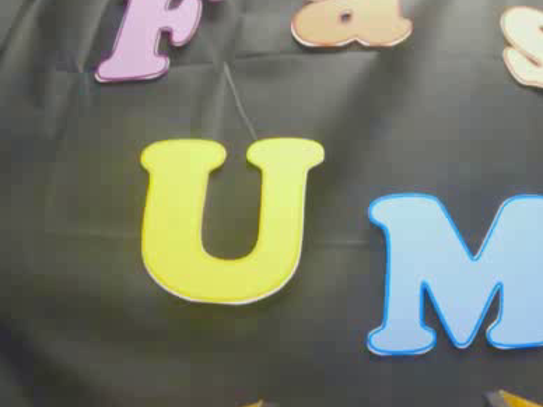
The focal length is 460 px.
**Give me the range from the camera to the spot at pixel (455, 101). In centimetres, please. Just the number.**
81.7

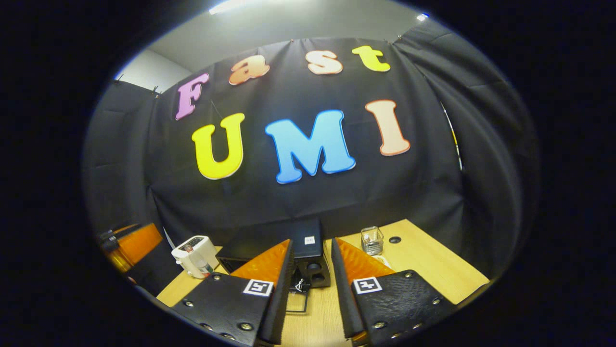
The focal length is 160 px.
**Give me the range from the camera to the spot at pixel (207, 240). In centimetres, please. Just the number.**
53.1

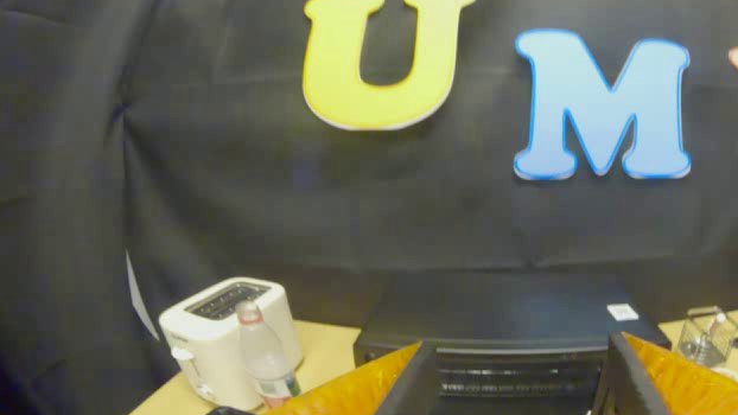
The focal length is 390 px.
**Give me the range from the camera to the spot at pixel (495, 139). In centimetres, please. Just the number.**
62.4

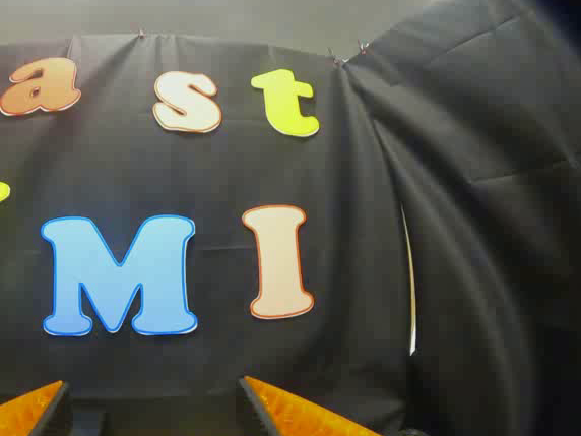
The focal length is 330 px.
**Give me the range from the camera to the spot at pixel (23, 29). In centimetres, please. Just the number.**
109.9

